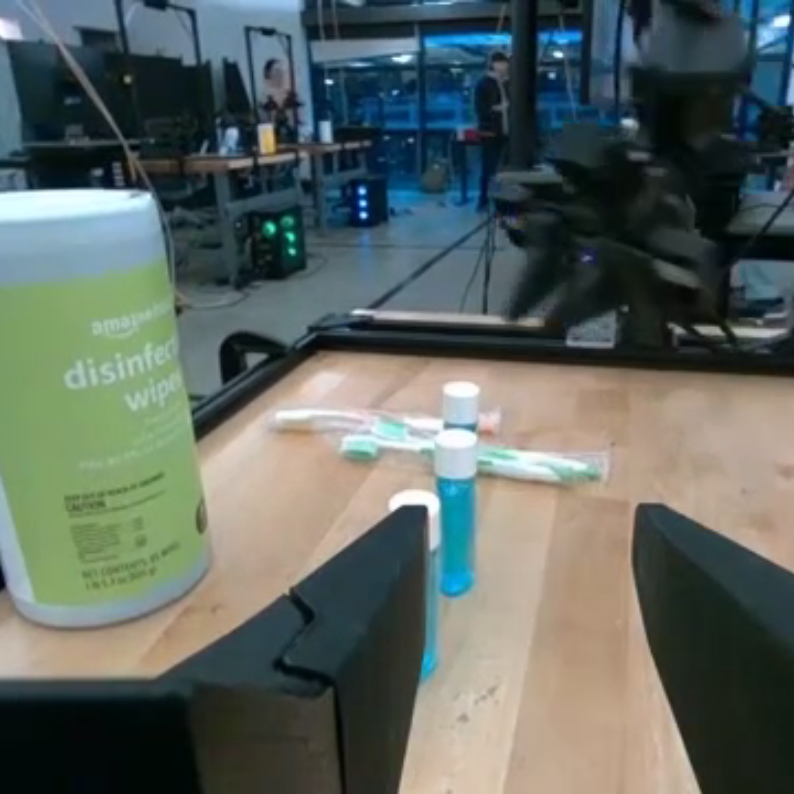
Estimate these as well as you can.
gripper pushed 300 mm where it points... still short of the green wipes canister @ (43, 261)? no
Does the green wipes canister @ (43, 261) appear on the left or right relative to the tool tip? left
